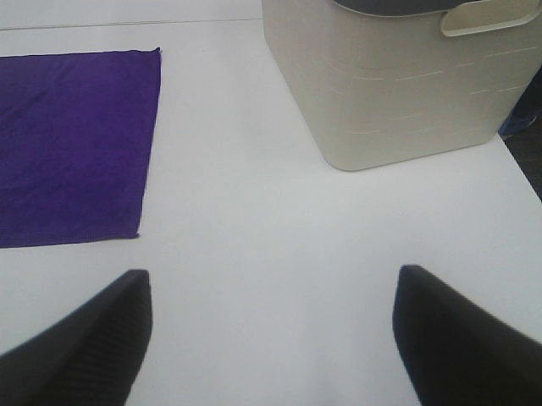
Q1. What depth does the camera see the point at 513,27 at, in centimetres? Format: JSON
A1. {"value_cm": 35.5}

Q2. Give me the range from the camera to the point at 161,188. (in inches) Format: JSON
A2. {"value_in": 18.1}

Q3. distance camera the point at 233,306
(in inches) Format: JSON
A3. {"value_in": 14.7}

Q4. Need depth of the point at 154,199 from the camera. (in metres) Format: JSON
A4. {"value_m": 0.448}

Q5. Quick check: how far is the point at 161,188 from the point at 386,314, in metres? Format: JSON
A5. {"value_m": 0.261}

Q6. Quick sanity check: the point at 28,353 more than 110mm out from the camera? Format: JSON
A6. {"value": false}

